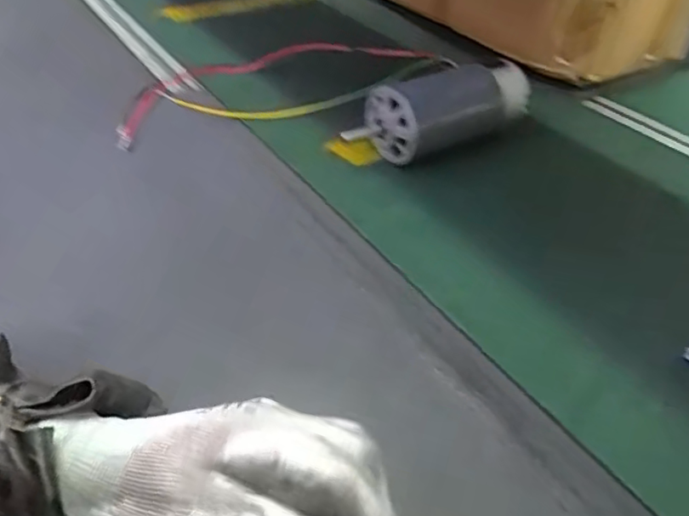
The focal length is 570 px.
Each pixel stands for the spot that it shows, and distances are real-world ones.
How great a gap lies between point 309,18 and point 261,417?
2.999 ft

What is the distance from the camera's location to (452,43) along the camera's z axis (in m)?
0.869

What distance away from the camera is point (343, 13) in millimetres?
997

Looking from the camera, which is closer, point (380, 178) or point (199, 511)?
point (199, 511)

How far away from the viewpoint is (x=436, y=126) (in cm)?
64.6

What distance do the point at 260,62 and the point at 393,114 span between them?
293 mm

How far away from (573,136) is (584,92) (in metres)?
0.129

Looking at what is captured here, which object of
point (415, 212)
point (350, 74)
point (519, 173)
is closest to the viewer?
point (415, 212)

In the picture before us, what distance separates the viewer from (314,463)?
0.229 meters

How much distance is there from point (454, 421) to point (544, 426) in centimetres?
5.7

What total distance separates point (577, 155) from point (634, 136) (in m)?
0.092

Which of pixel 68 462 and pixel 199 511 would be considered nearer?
pixel 199 511

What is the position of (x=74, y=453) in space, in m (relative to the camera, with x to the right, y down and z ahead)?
(-0.113, 0.082, 0.242)

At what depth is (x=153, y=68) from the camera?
772 mm

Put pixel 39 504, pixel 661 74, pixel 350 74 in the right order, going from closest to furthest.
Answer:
pixel 39 504
pixel 350 74
pixel 661 74

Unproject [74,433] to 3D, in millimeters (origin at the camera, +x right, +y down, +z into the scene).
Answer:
(-117, 76, 251)

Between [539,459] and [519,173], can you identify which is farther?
[519,173]

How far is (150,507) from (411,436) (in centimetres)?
19.9

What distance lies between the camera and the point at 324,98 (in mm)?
720

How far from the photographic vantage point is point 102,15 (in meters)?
0.946

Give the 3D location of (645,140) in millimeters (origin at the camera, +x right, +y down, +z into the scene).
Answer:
(360, -140, 678)

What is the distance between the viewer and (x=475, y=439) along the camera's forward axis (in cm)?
36.6

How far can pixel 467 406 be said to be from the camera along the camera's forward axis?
1.264 feet
